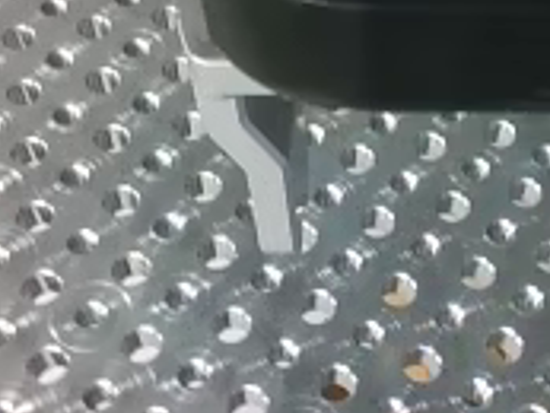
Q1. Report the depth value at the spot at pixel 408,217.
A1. approx. 9.5 in

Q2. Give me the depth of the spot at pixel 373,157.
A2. approx. 9.9 in

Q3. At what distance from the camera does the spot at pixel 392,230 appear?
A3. approx. 9.4 in

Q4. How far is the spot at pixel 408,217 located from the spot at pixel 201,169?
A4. approx. 2.1 in

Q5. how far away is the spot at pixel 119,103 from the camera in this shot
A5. approx. 10.4 in

